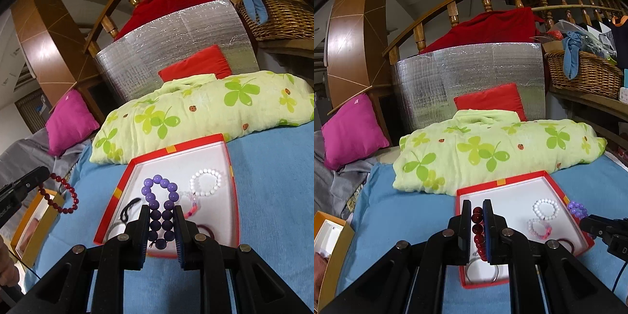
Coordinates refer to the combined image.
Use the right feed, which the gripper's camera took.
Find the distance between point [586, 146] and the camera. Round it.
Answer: 0.41 m
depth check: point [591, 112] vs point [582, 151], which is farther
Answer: point [591, 112]
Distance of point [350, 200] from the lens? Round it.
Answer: 0.42 m
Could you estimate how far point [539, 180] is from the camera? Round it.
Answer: 0.40 m
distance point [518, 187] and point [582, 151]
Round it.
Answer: 0.27 m
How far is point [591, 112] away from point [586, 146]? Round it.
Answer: 0.64 m
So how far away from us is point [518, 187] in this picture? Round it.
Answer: 0.40 m
